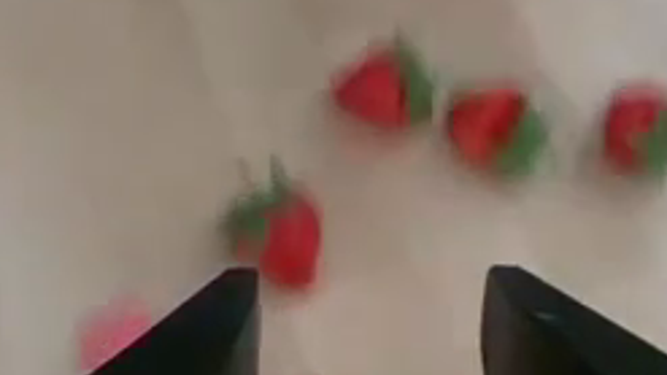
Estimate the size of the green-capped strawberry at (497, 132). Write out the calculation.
Actual size ≈ 3.5 cm
Endpoints: (449, 132), (546, 132)
Size in the image = 546 - 449 = 97 px
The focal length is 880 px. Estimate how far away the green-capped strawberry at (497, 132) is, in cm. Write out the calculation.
Distance from the camera = focal length × actual size / size in the image = 880 × 3.5 / 97 = 31.8 cm
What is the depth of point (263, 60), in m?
0.356
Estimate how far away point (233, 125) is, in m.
0.337
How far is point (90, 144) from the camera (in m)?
0.325
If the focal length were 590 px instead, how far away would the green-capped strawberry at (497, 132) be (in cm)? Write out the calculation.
Distance from the camera = focal length × actual size / size in the image = 590 × 3.5 / 97 = 21.3 cm
